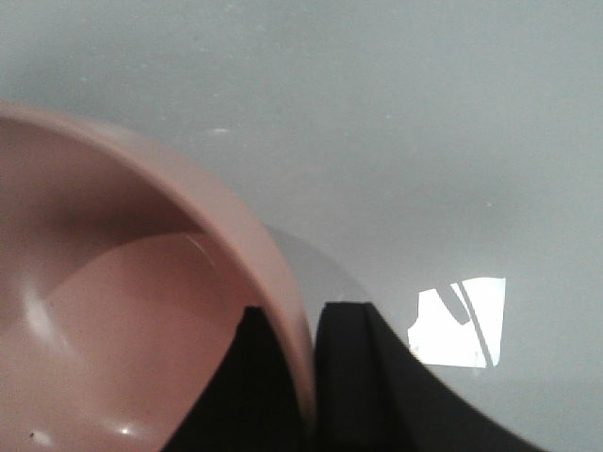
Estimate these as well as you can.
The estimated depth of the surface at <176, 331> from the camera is 0.157 m.
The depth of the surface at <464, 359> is 0.172 m.
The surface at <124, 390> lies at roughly 0.156 m from the camera.
